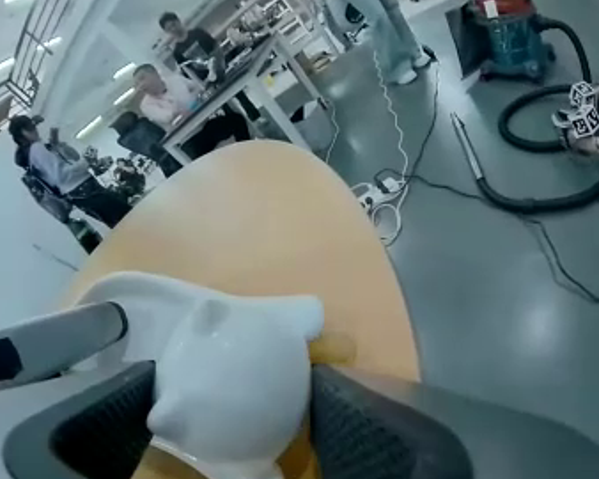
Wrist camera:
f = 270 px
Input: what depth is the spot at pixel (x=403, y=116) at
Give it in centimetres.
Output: About 148.4 cm.
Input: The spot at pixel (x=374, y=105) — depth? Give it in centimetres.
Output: The spot at pixel (x=374, y=105) sits about 172.0 cm away.
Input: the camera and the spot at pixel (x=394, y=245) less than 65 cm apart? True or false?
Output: false
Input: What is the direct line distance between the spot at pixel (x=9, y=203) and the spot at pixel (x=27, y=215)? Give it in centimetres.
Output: Estimated: 25.8 cm.
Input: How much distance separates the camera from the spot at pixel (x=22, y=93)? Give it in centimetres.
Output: It's 272.3 cm away.
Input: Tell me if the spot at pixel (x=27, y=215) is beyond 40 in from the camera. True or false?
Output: true
